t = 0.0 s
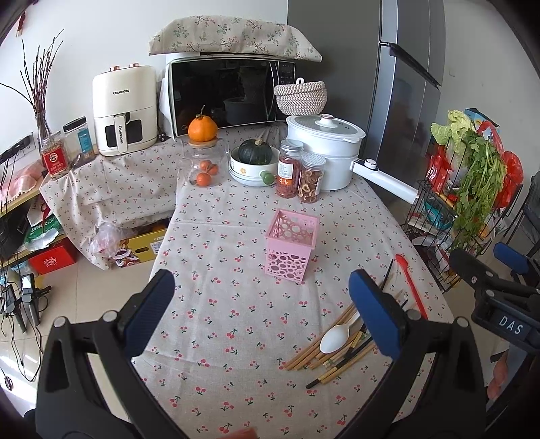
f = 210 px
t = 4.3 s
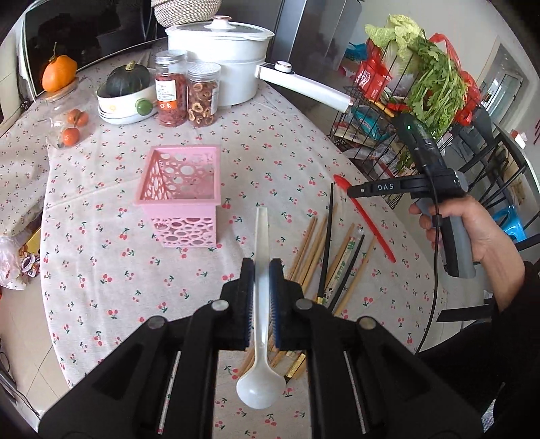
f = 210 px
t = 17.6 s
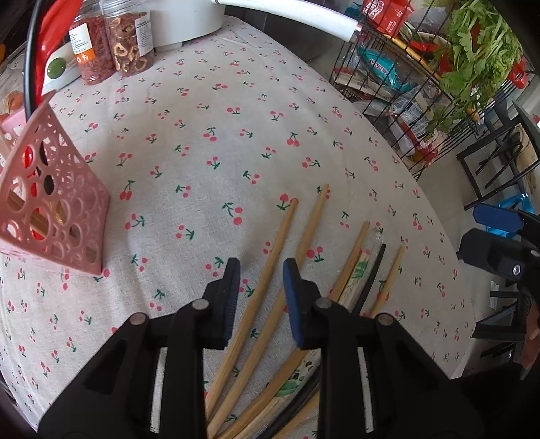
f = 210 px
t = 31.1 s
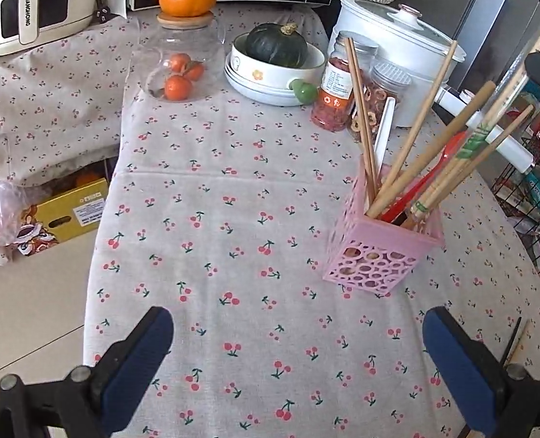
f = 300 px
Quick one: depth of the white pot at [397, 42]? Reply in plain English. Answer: Estimated at 13.4 inches.
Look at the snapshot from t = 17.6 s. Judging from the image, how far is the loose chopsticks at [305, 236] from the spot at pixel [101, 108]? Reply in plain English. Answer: roughly 10.0 inches
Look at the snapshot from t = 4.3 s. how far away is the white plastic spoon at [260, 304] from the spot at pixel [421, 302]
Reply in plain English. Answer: Close to 12.1 inches.
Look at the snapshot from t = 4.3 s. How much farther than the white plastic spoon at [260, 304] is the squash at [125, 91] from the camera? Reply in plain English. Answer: It's 6.8 inches deeper.
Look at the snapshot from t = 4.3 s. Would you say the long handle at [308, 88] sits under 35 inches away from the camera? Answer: yes
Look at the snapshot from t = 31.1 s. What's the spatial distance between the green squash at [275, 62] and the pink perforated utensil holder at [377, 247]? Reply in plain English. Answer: It comes to 12.5 inches.
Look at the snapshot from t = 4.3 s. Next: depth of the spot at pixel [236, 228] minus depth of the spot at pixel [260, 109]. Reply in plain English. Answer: Depth difference is -6.7 inches.
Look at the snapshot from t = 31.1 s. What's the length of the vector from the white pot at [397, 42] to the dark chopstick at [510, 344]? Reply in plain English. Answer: I get 17.0 inches.
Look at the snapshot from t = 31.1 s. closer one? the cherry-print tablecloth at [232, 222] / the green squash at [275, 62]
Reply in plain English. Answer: The nearer one is the cherry-print tablecloth.
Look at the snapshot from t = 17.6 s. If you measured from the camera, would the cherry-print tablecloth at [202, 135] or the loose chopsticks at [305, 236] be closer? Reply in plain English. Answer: I'd say the loose chopsticks.
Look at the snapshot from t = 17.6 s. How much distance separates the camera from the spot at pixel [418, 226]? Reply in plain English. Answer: Its depth is about 6.6 inches.
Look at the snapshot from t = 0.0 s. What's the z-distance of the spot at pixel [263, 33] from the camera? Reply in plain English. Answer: Its depth is about 19.0 inches.
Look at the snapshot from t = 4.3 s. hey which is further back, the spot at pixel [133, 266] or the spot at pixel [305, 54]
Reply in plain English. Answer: The spot at pixel [305, 54] lies farther out.
